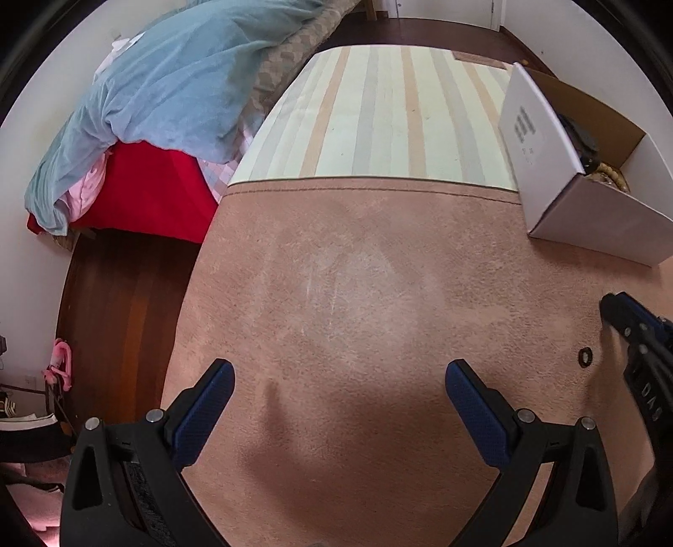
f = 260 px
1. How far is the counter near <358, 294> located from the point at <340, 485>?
~12 cm.
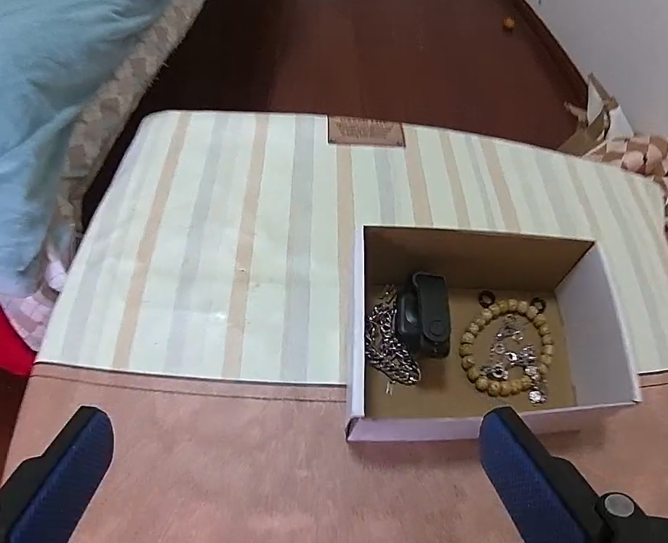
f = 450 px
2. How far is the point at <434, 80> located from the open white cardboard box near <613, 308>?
~116 cm.
